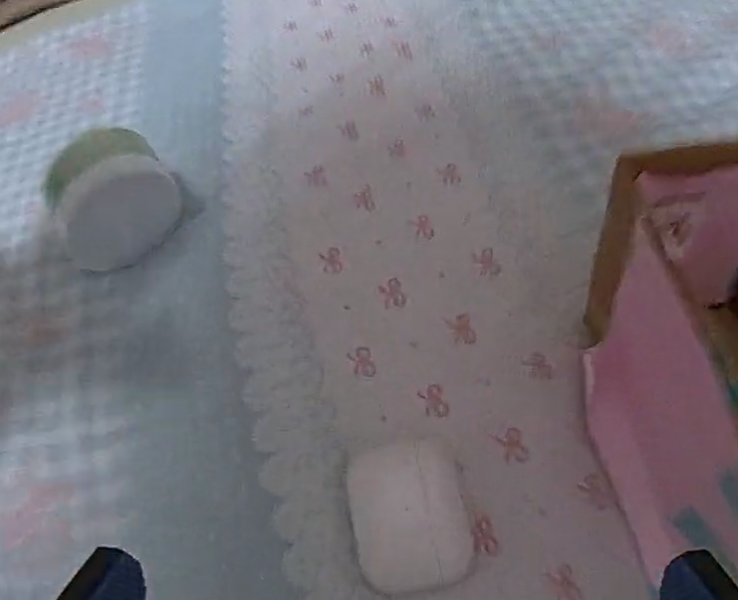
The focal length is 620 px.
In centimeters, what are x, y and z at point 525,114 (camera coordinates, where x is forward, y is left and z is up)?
(34.9, -9.1, 11.3)

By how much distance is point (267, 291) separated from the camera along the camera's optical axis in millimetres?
298

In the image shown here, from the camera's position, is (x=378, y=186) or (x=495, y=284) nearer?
(x=495, y=284)

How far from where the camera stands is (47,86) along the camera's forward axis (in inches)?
17.91

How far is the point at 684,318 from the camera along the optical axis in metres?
0.163

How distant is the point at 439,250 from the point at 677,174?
0.128m

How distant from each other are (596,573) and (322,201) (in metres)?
0.227

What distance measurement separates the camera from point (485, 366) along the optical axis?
0.853 feet

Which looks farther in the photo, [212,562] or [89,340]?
[89,340]

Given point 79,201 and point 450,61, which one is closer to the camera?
point 79,201

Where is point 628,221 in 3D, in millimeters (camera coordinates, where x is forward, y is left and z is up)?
(193, -86, 28)

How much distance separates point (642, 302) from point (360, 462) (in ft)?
0.405

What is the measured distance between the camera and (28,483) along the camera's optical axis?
0.825ft

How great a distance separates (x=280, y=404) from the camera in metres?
0.261

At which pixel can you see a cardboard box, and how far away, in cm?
(638, 387), 20.1 cm

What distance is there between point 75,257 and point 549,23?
35.0 centimetres

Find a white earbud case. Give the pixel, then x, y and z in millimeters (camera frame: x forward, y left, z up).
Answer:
(407, 518), at (222, -14, -82)

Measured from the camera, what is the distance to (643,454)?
0.203 meters

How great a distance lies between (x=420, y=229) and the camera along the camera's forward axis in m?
0.308
